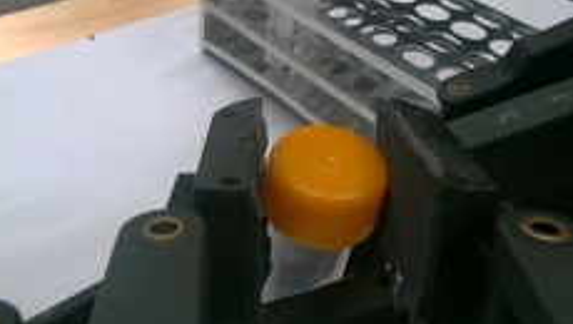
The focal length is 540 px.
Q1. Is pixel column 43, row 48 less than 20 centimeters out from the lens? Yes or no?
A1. no

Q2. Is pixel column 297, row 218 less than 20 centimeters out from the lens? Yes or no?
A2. yes

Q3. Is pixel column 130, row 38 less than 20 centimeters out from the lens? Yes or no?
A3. no

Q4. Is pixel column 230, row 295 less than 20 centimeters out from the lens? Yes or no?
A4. yes

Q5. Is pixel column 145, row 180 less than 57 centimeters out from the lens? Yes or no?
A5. yes

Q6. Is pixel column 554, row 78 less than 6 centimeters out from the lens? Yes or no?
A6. no

